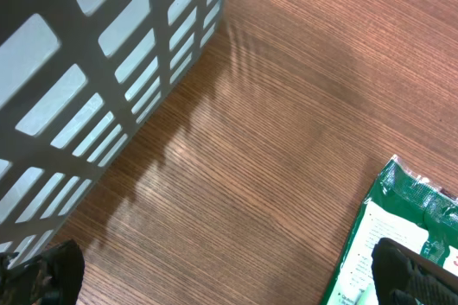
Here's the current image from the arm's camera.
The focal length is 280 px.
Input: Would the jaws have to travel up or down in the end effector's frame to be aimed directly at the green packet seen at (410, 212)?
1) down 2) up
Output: 1)
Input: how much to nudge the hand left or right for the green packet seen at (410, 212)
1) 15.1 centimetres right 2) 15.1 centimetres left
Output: 1)
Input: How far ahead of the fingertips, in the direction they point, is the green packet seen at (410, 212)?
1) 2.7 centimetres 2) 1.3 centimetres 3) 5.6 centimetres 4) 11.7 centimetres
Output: 4)
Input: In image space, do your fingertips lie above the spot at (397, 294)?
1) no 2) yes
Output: 2)
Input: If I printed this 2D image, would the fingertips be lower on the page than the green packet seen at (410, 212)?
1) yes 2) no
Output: 1)
